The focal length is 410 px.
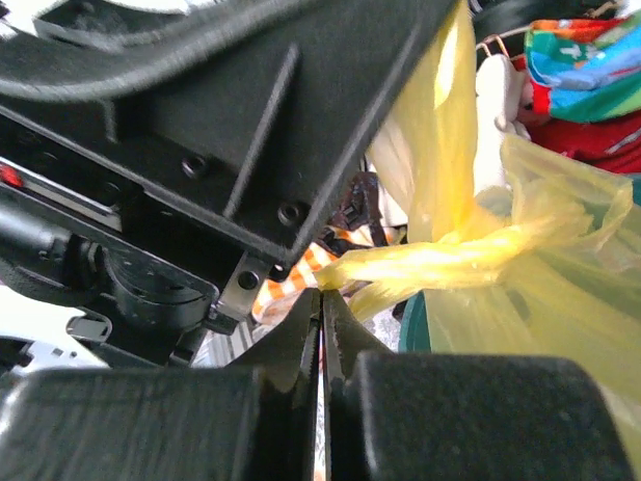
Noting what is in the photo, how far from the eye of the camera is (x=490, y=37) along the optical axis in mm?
578

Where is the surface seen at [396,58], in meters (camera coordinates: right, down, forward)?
(0.018, -0.043, 0.096)

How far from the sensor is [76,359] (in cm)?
40.3

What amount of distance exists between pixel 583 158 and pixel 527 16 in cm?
22.2

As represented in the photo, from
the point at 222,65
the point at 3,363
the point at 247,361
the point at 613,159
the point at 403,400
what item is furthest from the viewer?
the point at 613,159

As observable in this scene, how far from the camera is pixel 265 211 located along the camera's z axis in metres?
0.120

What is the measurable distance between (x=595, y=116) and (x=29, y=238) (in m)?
0.615

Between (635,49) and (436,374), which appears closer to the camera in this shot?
(436,374)

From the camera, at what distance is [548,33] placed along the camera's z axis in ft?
1.755

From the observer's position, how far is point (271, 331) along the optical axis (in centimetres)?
9.9

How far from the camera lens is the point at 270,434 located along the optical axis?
0.044 meters

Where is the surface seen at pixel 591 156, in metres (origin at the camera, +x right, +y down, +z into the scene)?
(0.334, -0.104, 0.494)

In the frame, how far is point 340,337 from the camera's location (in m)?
0.094

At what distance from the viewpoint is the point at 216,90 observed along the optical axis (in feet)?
0.353

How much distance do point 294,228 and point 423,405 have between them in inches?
3.59

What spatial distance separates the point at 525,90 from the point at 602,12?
0.149 meters

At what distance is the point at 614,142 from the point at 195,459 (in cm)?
61.8

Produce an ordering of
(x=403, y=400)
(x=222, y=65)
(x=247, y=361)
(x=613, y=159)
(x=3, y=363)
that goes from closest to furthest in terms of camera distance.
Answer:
(x=403, y=400) < (x=247, y=361) < (x=222, y=65) < (x=3, y=363) < (x=613, y=159)

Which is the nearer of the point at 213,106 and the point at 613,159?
the point at 213,106

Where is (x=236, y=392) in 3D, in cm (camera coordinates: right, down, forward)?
(-0.7, 1.2, 3.3)

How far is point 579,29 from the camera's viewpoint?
54.8 centimetres

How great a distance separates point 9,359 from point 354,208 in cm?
51.6

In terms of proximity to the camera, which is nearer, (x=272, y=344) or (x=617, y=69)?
(x=272, y=344)
